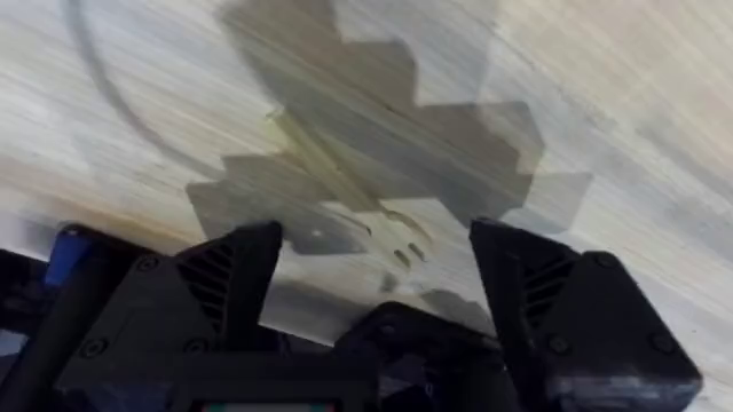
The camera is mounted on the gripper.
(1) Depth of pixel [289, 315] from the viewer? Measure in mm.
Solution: 261 mm
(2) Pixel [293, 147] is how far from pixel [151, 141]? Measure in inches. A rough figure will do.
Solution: 2 in
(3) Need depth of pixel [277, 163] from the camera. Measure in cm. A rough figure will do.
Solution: 18 cm
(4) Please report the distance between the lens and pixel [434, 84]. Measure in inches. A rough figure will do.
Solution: 6 in
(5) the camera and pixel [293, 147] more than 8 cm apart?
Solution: yep
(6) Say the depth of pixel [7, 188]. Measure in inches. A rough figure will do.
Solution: 7 in
